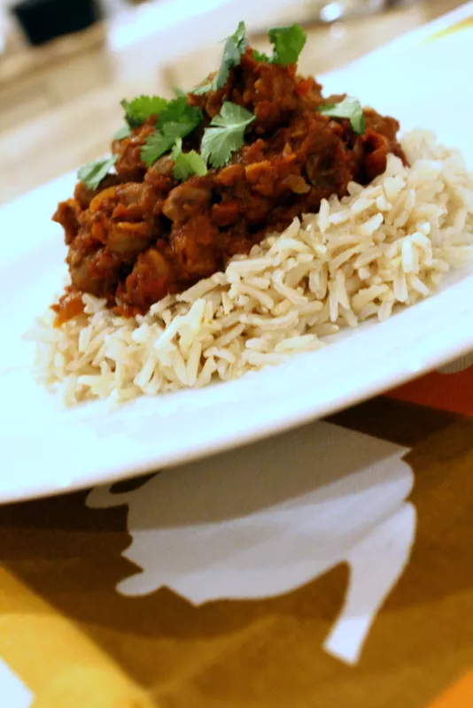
- In terms of distance from the camera, by what margin does the fresh herb garnish at x=227, y=60 exceed the surface at x=158, y=546, in m?
- 0.060 meters
- Where along the depth axis is the chana masala at x=213, y=174, counting from the camera, in m?
- 0.324 meters
- Could you work out the distance between the chana masala at x=213, y=174 and the fresh herb garnish at x=227, y=60, in m?
- 0.038 meters
- What's the distance to the surface at x=441, y=534 from the camera position, in m?
- 0.250 meters
- Depth estimate for the surface at x=454, y=340, please. Use m.
- 0.253 meters
- Give the depth of the surface at x=233, y=70 relative to the camera. Use m.
- 0.334 meters
- How far is the surface at x=233, y=70 located from the surface at x=158, y=546, in m?
- 0.155 meters
